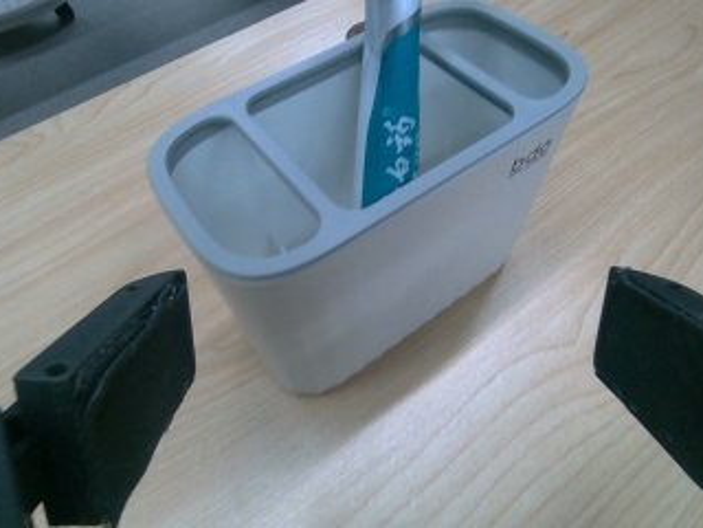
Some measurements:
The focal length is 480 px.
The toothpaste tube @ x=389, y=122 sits 167 millimeters from the camera.
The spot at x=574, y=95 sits 161 millimeters from the camera.
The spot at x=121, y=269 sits 265 millimeters from the camera.
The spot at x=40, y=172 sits 310 millimeters from the camera.
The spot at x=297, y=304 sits 144 millimeters from the camera.
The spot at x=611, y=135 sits 307 millimeters from the camera.
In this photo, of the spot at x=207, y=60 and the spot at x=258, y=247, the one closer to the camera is the spot at x=258, y=247.
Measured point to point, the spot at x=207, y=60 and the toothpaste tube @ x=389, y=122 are 265 millimeters apart.
